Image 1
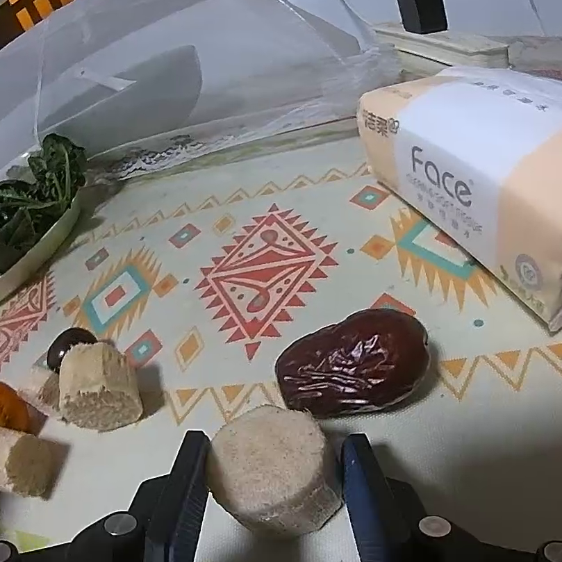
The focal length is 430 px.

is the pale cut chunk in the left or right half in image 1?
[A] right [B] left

[B]

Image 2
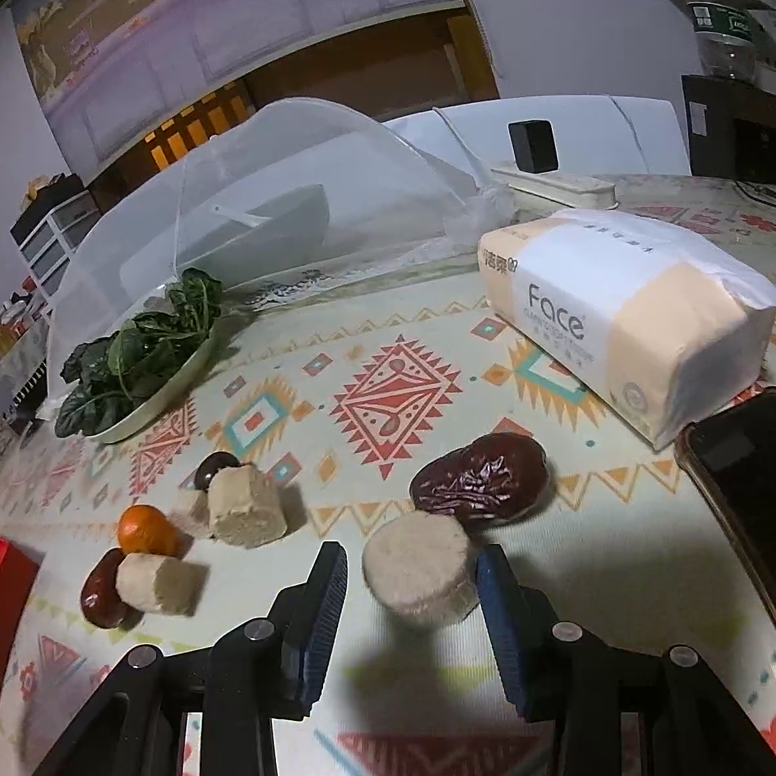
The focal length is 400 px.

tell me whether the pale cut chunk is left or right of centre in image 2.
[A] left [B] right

[A]

